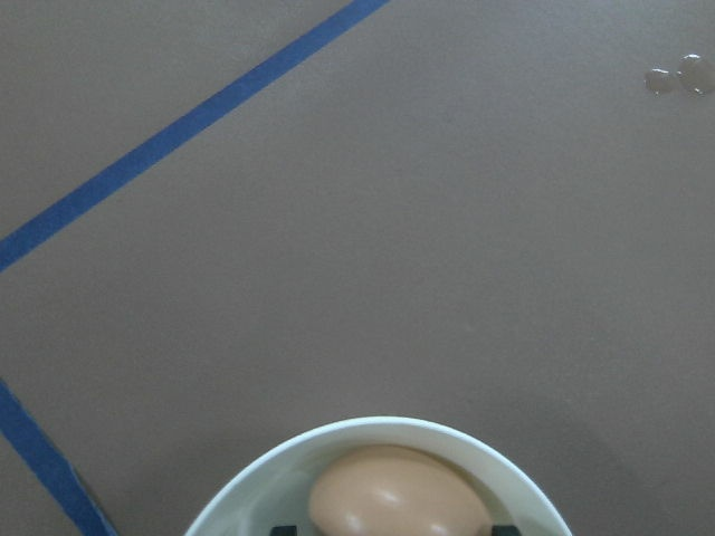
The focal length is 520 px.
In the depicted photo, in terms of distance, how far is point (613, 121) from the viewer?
9.47 inches

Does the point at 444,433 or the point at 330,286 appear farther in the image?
the point at 330,286

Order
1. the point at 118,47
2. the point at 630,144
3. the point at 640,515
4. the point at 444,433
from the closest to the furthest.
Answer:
the point at 444,433
the point at 640,515
the point at 118,47
the point at 630,144

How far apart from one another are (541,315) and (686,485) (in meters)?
0.08

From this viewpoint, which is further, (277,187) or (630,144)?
(630,144)

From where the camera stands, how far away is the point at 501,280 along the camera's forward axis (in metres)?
0.21

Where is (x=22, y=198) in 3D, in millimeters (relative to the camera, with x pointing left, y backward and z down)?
(123, -189, -27)

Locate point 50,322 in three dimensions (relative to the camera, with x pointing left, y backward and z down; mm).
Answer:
(106, -179, 18)

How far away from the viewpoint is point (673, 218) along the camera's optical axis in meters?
0.23

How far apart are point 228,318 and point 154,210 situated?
5.0cm

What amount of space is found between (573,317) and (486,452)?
3.13 inches

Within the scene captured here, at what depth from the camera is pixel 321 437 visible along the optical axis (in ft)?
0.51

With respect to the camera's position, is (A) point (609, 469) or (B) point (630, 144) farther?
(B) point (630, 144)

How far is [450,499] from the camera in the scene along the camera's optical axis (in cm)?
14.8

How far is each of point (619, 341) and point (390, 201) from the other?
10.8 cm

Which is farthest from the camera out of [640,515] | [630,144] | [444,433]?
[630,144]

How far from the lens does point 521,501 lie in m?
0.16

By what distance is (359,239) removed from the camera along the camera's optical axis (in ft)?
0.67

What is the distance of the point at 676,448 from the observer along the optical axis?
0.20 meters

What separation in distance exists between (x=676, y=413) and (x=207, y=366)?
0.597ft

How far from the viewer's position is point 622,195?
9.04 inches

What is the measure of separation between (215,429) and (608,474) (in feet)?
0.48

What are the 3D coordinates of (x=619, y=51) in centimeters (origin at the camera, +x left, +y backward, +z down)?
(-12.8, -25.3, -10.7)
